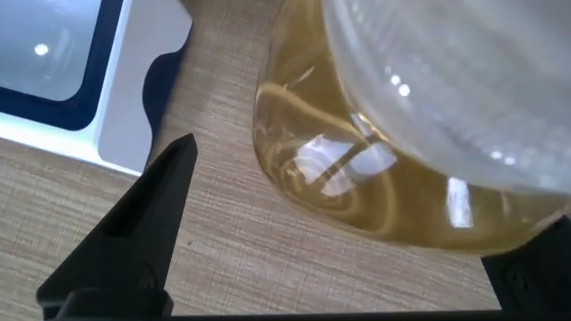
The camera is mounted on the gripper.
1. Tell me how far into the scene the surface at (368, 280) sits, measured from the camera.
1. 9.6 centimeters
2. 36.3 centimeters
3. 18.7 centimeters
3. 18.7 centimeters
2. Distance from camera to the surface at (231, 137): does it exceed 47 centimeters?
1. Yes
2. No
2. No
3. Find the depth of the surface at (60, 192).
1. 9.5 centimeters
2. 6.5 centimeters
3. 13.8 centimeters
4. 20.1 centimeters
4. 20.1 centimeters
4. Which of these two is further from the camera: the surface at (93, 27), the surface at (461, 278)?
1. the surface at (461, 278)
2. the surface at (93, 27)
1. the surface at (461, 278)
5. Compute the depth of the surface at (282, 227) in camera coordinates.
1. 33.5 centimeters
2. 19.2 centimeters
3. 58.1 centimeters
2. 19.2 centimeters
